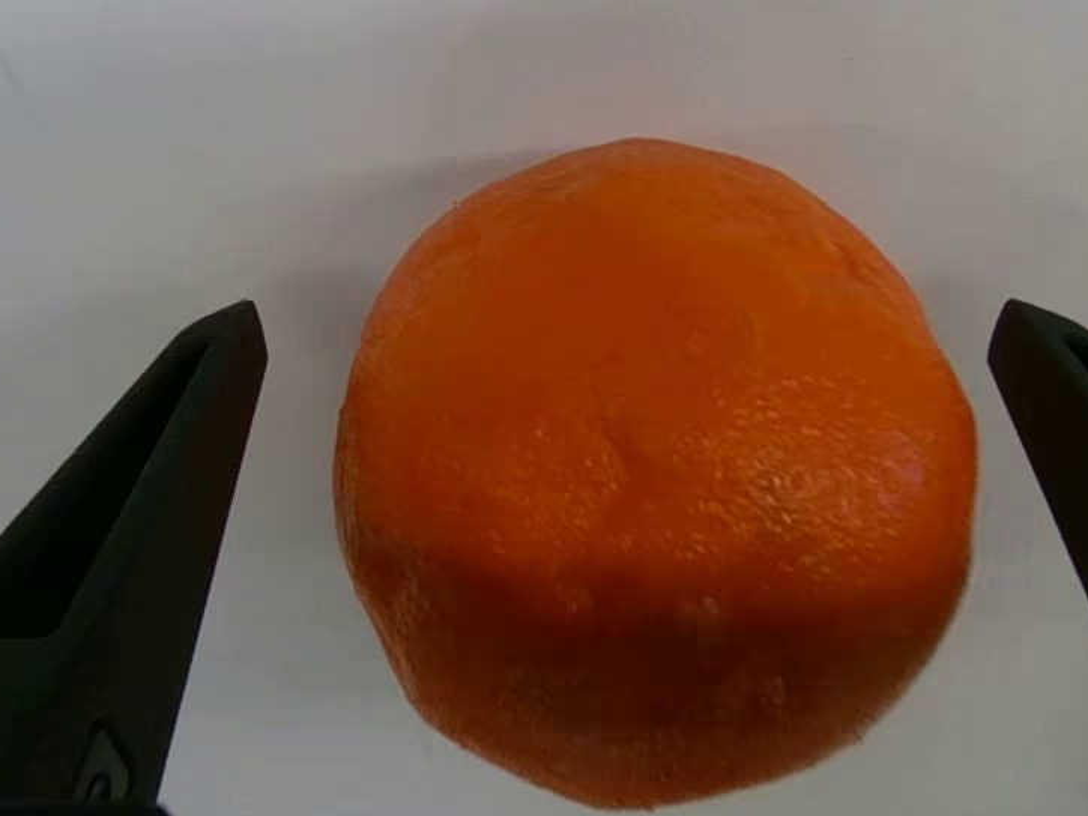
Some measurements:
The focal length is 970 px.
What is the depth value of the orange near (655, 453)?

The depth is 8.3 cm.

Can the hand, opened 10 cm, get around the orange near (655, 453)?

Yes.

